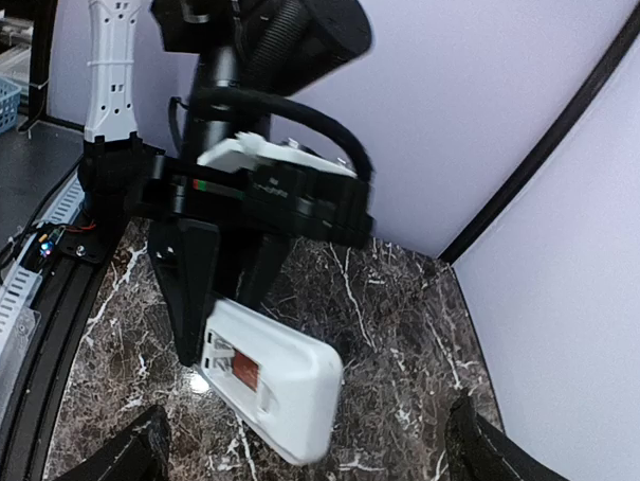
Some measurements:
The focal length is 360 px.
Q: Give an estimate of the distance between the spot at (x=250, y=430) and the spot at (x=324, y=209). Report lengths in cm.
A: ~36.3 cm
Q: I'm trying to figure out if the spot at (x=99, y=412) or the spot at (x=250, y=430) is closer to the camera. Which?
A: The spot at (x=99, y=412)
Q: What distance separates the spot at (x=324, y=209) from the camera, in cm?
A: ~12.0 cm
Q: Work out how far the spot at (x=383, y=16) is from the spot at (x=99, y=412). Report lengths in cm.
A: ~69.2 cm
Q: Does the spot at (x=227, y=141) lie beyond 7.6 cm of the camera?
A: Yes
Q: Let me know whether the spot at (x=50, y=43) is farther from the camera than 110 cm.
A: No
